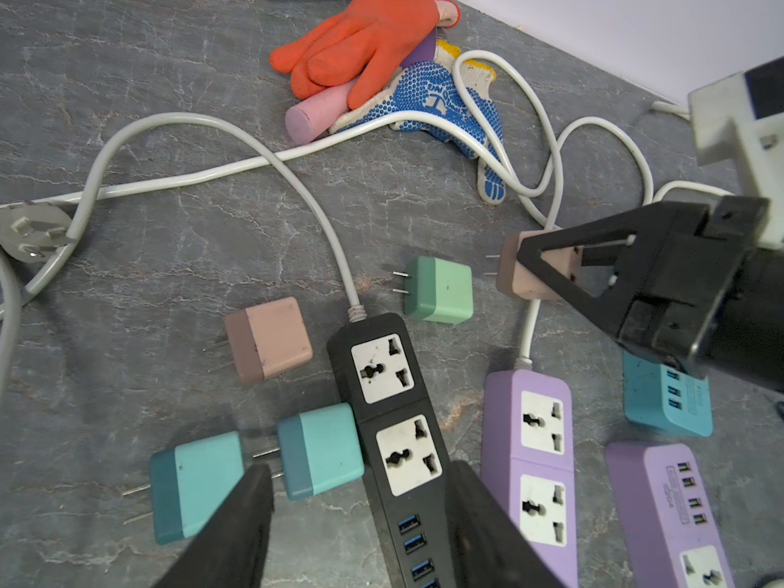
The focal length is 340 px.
- Can you tell me whether moving the gripper 5 centimetres forward would leave its fingertips short of the boxy turquoise plug at (x=320, y=451)? (Y/N)
- Y.
- With the black power strip as reference, answer right or left: where is the pink plug at (x=509, y=273) in the image?
- Right.
- are my fingertips right of the boxy turquoise plug at (x=320, y=451)? (Y/N)
- Y.
